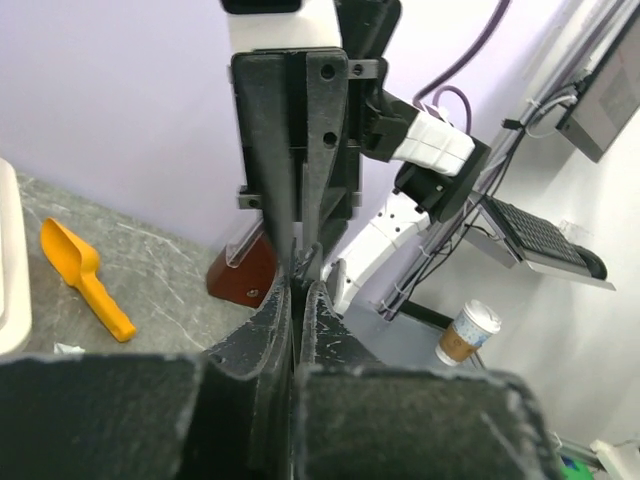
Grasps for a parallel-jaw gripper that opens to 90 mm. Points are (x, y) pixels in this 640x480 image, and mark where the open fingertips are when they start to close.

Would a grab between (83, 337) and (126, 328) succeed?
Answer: No

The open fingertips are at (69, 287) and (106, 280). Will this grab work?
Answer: Yes

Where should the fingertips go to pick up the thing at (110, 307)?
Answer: [[66, 285], [108, 280]]

